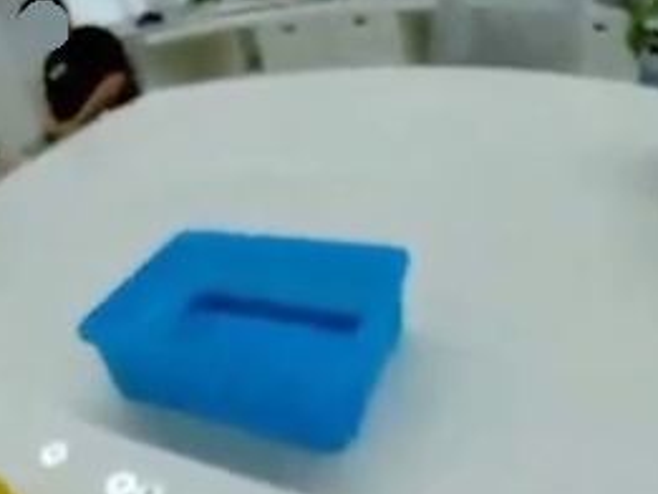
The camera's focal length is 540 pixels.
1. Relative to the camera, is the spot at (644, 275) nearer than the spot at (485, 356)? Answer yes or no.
no
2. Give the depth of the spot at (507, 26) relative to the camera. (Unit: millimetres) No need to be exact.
1349 mm
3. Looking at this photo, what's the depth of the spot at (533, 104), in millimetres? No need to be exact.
751 mm
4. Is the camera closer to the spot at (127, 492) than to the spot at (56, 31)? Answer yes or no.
yes
